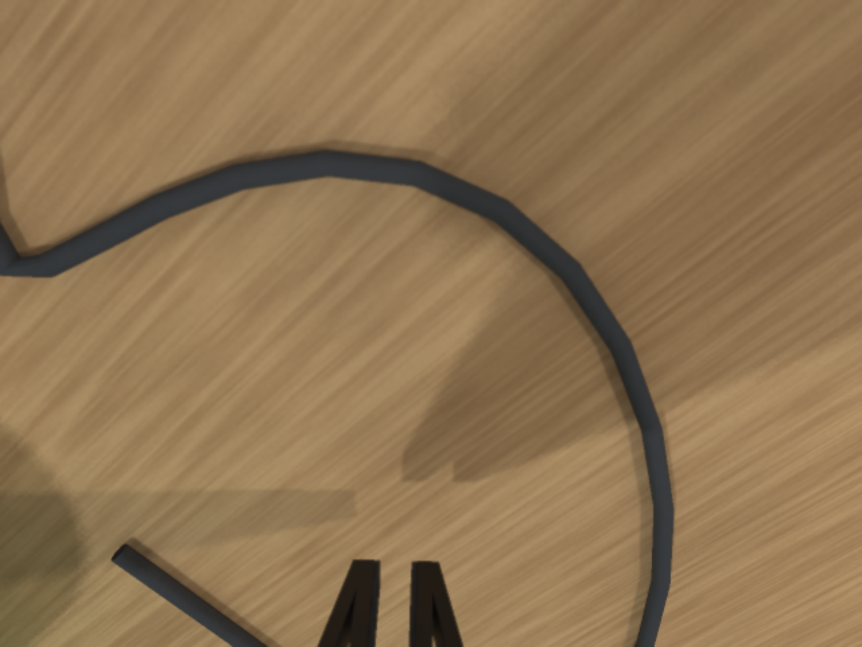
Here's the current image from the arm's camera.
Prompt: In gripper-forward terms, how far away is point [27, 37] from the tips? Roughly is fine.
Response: 20 mm

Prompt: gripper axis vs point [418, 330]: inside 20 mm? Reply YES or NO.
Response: NO

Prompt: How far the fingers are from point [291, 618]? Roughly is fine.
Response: 48 mm

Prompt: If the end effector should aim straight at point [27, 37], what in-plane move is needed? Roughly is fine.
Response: Left by 50 mm and up by 84 mm

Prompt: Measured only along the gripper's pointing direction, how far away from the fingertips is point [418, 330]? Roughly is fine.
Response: 20 mm

